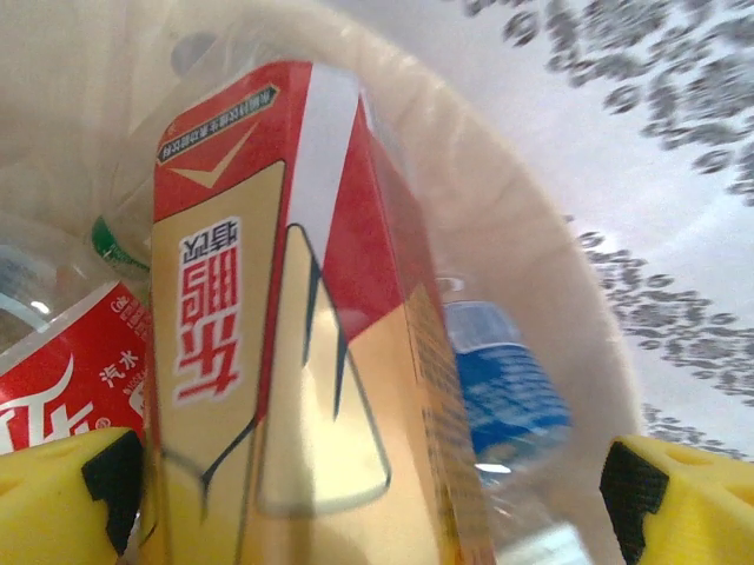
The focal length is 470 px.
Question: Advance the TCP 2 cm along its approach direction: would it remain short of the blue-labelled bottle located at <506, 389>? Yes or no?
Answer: Yes

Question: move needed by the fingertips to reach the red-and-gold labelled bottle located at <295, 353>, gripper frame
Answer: 1.3 cm to the left; 2.9 cm up; 0.6 cm back

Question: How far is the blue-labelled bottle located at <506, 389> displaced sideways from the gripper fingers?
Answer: 3.6 cm to the right

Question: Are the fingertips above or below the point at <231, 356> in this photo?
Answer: Below

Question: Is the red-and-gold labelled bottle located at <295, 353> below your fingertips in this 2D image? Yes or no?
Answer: No

